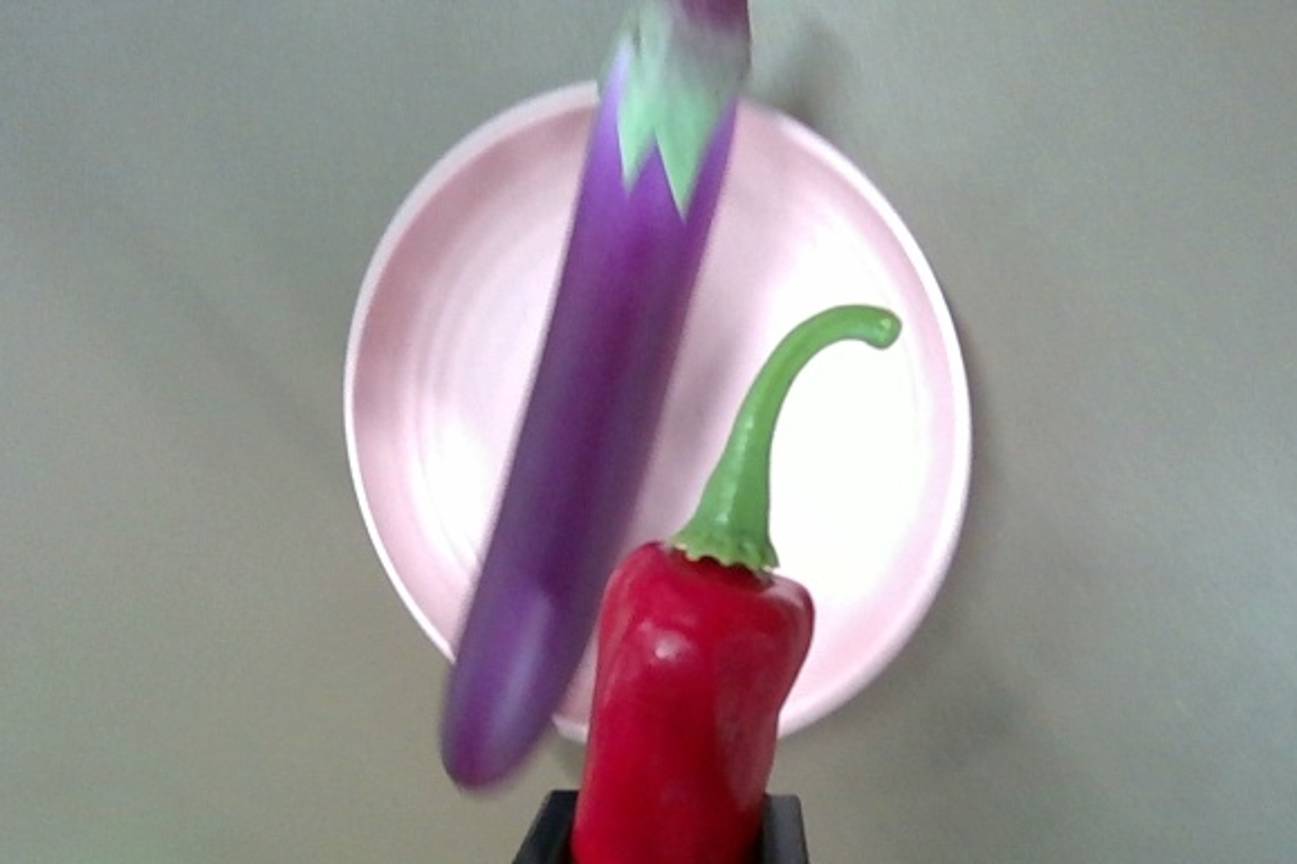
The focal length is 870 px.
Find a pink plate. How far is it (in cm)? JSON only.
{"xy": [887, 481], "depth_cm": 26.3}
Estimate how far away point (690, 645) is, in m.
0.129
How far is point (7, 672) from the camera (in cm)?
39.4
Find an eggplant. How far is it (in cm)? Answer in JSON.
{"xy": [573, 429], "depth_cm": 23.8}
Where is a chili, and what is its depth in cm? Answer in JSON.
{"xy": [676, 786], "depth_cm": 12.8}
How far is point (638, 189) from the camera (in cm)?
21.1
